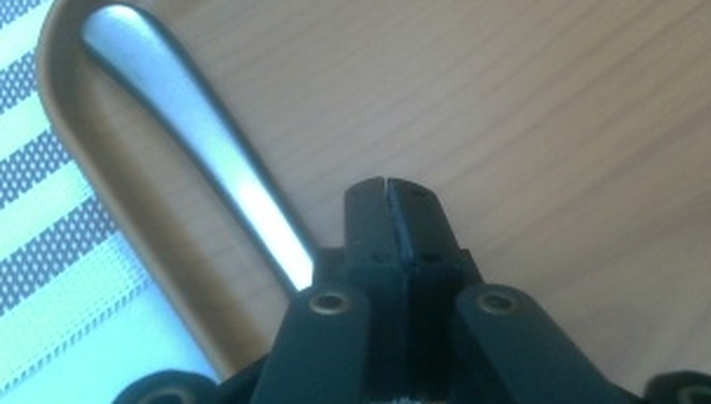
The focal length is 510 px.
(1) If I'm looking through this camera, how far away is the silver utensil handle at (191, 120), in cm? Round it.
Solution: 12
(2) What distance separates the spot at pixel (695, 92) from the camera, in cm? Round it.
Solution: 13
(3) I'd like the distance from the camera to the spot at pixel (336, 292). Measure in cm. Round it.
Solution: 7
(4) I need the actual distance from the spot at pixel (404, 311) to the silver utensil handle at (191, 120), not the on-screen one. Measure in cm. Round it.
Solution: 7
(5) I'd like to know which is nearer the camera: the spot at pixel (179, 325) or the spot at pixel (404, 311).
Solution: spot at pixel (404, 311)
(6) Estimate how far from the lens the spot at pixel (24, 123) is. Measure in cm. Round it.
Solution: 12
